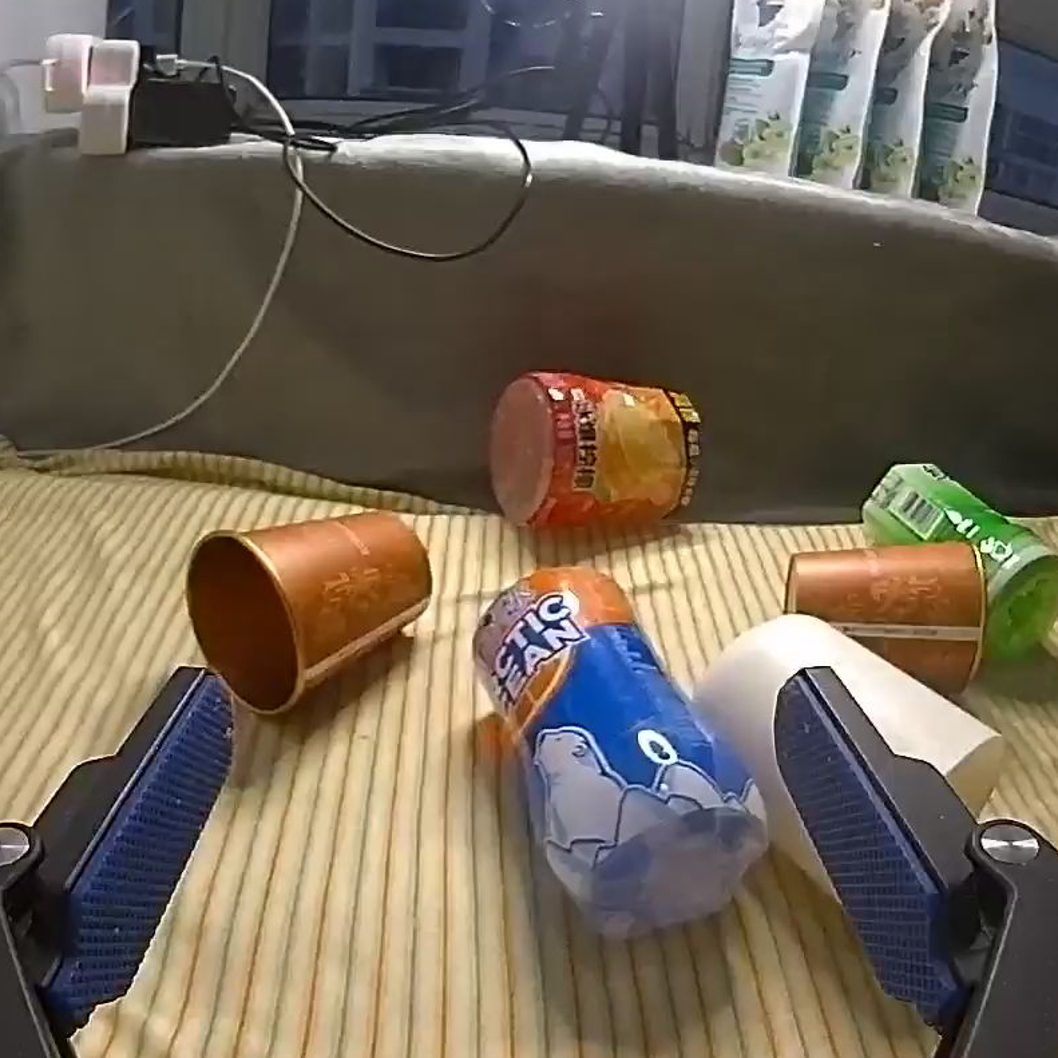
Input: Which side of the frame, left or right, is free of the orange printed cup at (293, 602)?
1: right
2: left
Output: 1: right
Input: Panning which way, left or right, would be a mistake if you want the orange printed cup at (293, 602) centred in the shot?
1: left
2: right
Output: 2: right
Input: To push the white cup at (738, 692) off the nearer of the photo's left and right edges, which side of it do I poke, right or left?
1: left
2: right
Output: 1: left
